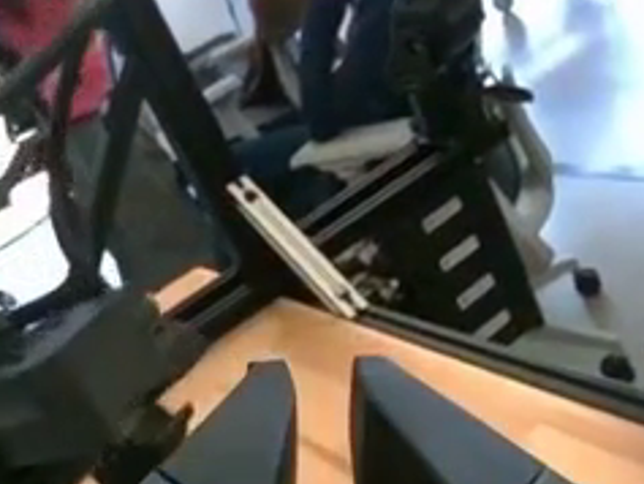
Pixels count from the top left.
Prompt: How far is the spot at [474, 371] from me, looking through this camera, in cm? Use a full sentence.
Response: The estimated depth of the spot at [474, 371] from the camera is 54.1 centimeters.

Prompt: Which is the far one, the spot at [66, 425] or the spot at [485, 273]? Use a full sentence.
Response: Between the spot at [66, 425] and the spot at [485, 273], the more distant from the lens is the spot at [485, 273].

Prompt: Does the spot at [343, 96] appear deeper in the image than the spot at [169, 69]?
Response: Yes.

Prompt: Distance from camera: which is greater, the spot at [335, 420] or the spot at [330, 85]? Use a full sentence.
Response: Depth comparison of the spot at [335, 420] and the spot at [330, 85]: the farther is the spot at [330, 85].

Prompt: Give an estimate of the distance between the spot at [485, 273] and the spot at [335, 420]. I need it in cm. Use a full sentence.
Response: The distance separating the spot at [485, 273] and the spot at [335, 420] is roughly 34.7 centimeters.

